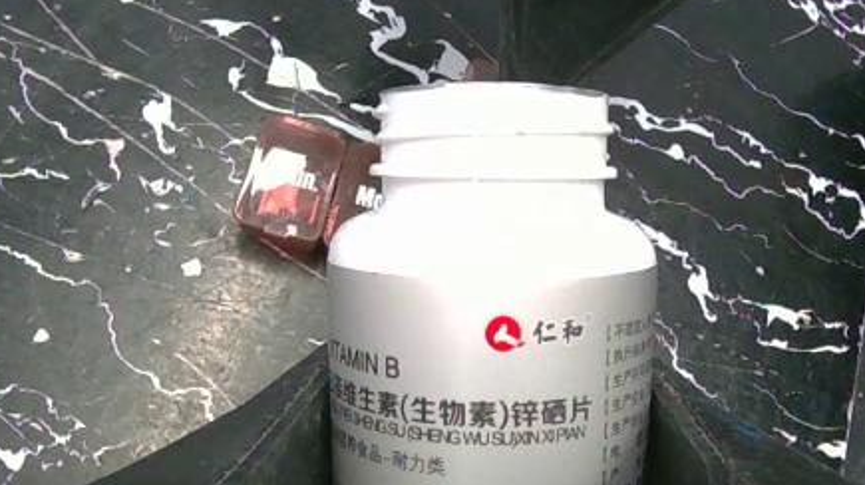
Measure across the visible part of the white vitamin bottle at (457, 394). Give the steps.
True span ≈ 4.6 cm
Endpoints: (331, 394), (649, 394)
Span in the image = 649 - 331 = 318 px
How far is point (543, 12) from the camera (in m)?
0.201
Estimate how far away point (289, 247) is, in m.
0.261
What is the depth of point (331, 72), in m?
0.289
